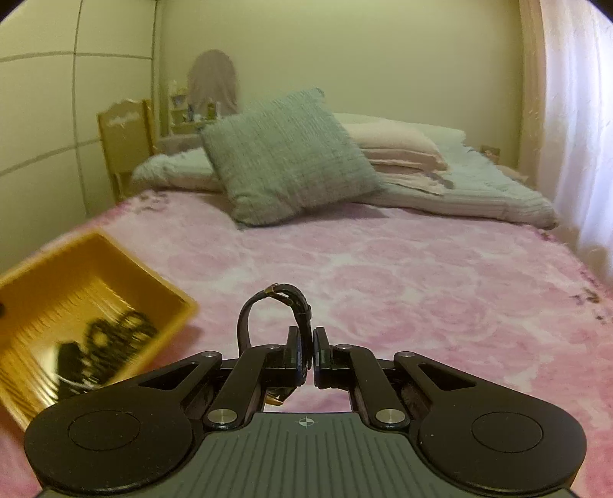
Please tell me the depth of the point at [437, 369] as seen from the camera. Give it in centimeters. 7.6 centimeters
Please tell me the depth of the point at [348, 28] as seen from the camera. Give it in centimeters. 145.8 centimeters
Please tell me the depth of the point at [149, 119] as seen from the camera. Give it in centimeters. 109.3 centimeters
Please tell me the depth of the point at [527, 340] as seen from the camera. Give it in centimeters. 32.9 centimeters
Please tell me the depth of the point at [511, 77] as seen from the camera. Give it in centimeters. 133.5 centimeters
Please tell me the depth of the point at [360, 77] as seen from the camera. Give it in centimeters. 163.4 centimeters
